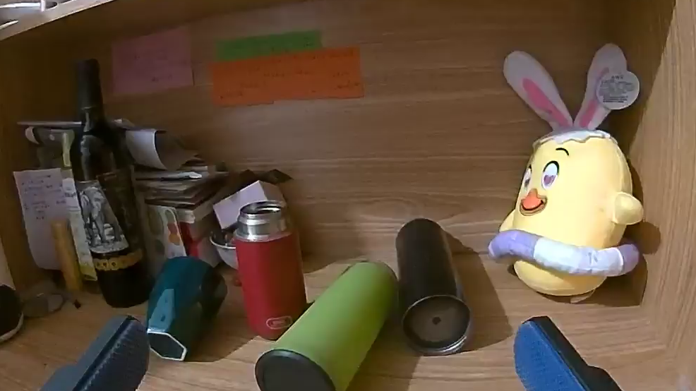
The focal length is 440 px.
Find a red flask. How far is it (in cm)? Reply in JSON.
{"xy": [272, 280], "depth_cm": 39.3}
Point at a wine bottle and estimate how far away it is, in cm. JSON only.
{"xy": [104, 175], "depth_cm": 44.4}
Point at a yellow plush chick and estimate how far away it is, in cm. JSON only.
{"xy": [574, 197], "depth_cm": 37.2}
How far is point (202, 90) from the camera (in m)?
0.59
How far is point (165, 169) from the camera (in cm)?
53.7
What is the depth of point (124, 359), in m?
0.09
